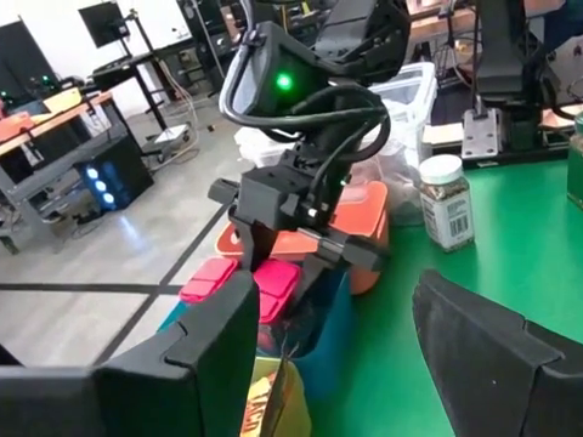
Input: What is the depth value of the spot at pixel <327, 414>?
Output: ~0.35 meters
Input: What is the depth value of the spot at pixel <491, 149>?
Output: ~0.59 meters
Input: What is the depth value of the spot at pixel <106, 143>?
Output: ~3.28 meters
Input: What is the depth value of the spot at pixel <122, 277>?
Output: ~2.37 meters
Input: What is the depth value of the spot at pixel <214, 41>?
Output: ~4.73 meters
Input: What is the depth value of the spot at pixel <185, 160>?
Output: ~3.87 meters
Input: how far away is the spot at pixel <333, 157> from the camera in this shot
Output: ~0.33 meters
